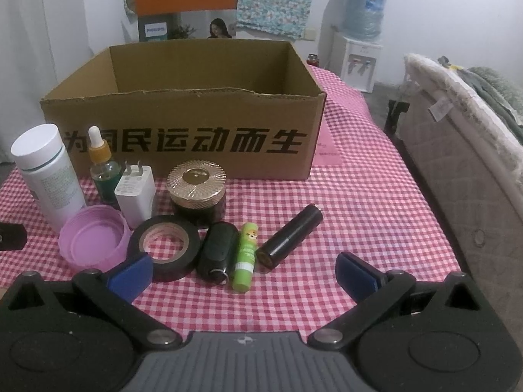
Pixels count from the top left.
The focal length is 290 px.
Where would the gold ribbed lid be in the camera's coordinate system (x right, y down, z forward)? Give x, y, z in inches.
[-1.7, -0.1, 10.0]
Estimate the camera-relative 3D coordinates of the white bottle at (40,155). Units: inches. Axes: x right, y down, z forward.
[-6.6, -1.0, 7.5]
